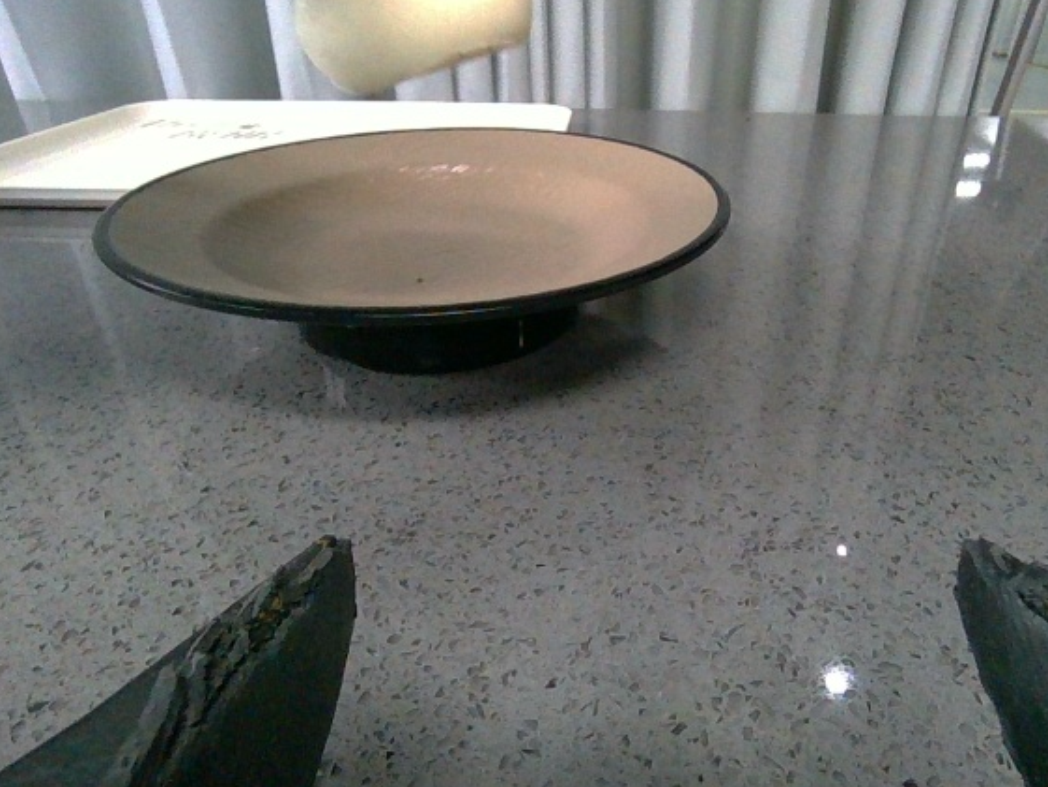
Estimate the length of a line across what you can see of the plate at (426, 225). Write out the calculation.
Actual size: about 20.7 cm
Edges: (96, 245), (728, 209)
Apparent size = sqrt((728 - 96)^2 + (245 - 209)^2) = 633 px
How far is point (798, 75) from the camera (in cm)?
66.5
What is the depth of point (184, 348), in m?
0.28
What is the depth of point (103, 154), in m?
0.54
